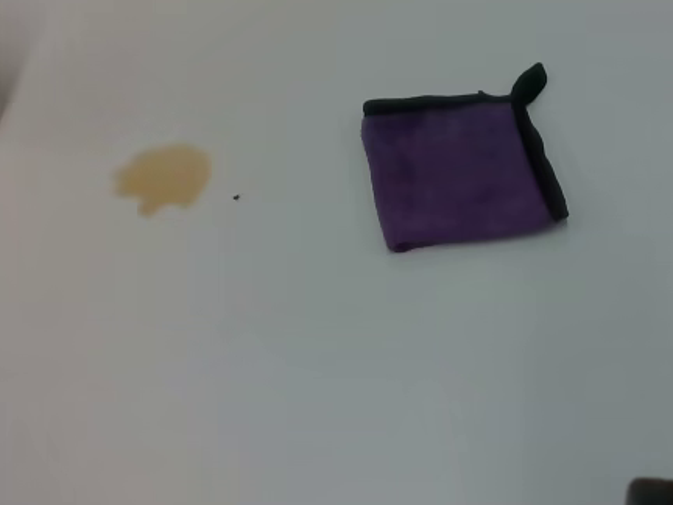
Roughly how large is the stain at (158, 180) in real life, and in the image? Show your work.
Actual size ≈ 5.9 cm
Edge pixels: (116, 191), (211, 167)
Size in pixels = √((211 - 116)² + (191 - 167)²) = 98 px
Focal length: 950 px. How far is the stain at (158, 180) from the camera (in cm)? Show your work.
Depth = focal length × actual size / size in pixels = 950 × 5.9 / 98 = 57.2 cm
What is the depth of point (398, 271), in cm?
55.8
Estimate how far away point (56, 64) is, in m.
0.644
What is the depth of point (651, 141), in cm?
61.1
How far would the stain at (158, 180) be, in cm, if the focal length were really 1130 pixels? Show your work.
Depth = focal length × actual size / size in pixels = 1130 × 5.9 / 98 = 68.0 cm
